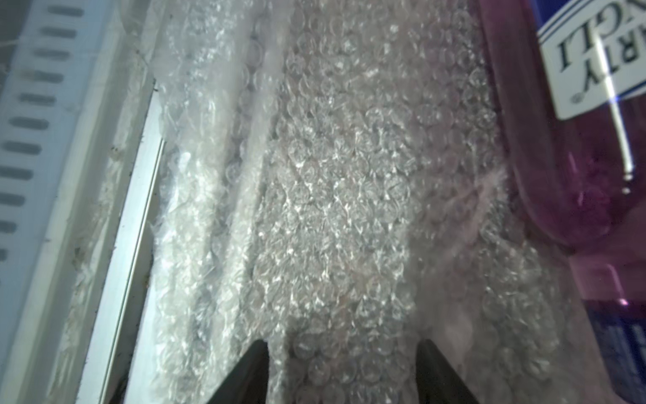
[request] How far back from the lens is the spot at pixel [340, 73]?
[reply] 13.4 cm
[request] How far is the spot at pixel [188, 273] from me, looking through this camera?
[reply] 12.6 cm
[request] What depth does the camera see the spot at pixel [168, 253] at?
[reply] 12.8 cm
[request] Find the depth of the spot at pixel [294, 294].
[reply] 12.1 cm
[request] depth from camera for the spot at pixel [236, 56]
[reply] 13.9 cm
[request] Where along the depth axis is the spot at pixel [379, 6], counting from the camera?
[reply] 13.7 cm
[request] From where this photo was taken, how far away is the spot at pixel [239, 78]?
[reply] 13.7 cm
